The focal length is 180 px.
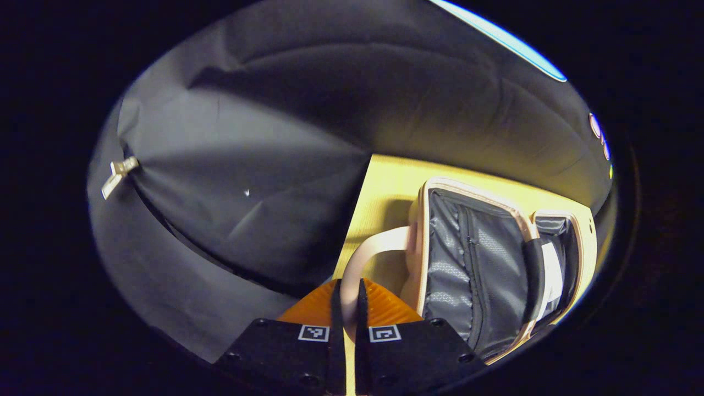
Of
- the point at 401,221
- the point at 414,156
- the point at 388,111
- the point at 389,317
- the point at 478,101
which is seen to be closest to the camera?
the point at 389,317

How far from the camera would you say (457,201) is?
0.227 meters

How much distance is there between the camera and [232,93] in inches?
6.85

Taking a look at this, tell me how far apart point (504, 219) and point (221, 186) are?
0.516m

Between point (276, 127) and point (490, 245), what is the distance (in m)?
0.412

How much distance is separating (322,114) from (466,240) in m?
0.314

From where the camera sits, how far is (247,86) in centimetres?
17.4

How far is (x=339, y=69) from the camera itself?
16.2 cm

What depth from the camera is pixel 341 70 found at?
0.164 m

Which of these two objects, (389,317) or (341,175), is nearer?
(389,317)

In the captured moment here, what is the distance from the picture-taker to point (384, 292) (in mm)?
111

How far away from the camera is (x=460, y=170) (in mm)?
359

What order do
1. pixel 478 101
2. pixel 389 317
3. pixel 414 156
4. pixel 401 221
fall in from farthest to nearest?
pixel 414 156, pixel 401 221, pixel 478 101, pixel 389 317

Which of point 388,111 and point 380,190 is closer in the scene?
point 388,111

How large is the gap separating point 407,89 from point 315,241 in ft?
1.268

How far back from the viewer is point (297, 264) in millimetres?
380

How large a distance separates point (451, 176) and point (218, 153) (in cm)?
47.3

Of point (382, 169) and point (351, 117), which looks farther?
point (382, 169)

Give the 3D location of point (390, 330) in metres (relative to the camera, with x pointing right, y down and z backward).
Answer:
(0.017, 0.071, -0.063)

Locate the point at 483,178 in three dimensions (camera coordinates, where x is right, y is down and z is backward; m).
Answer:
(0.310, -0.065, -0.348)

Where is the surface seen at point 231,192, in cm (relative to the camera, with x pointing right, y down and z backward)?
(-24.8, -2.1, -29.3)

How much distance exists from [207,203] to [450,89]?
17.72 inches

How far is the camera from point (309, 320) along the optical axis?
0.072 meters
